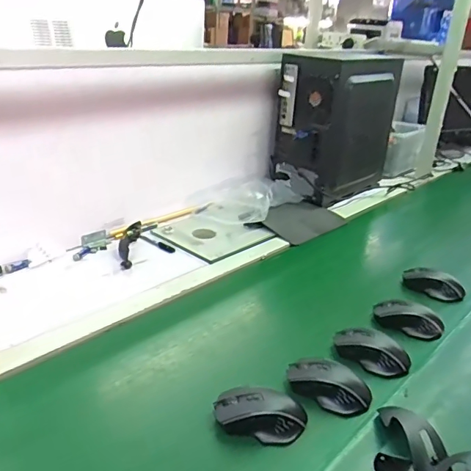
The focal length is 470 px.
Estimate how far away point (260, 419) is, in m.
0.586
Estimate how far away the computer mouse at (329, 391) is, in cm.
66.4
